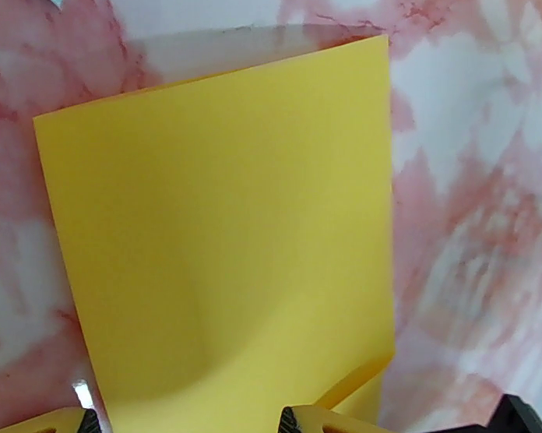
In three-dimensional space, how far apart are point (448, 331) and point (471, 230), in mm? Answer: 44 mm
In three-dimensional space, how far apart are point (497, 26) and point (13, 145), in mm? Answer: 196 mm
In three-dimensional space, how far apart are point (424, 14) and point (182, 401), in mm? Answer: 128 mm
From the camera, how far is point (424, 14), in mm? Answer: 149 mm
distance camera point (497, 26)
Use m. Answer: 0.196 m
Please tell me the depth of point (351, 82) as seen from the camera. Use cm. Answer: 12.5 cm
